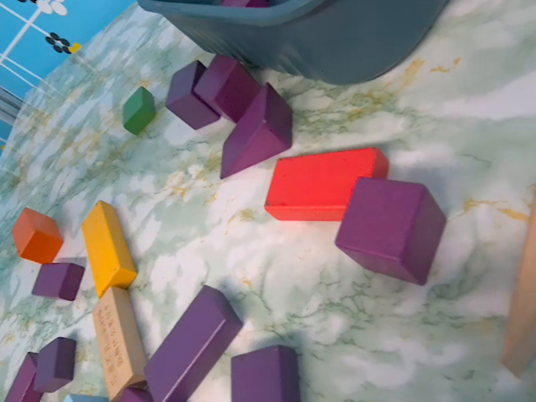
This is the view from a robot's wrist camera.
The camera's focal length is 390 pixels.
What distance separates the red block at pixel (313, 181) from the purple brick at pixel (206, 328)? I need it in cm. Answer in JSON.
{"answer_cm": 9}
the purple brick at pixel (206, 328) how wide
I need it in cm. Answer in JSON.
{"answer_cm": 3}
Please report the distance between the lens and the purple brick at pixel (206, 328). I need it in cm. Answer in JSON.
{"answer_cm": 20}
In this picture, how far from the camera is the red block at pixel (313, 181)? I need it in cm. Answer in JSON.
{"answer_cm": 19}
please estimate depth for the purple cube at pixel (394, 220)
I need it in cm. Answer in JSON.
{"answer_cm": 14}
Give me the longest visible dimension of the purple brick at pixel (206, 328). I need it in cm. Answer in JSON.
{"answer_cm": 6}
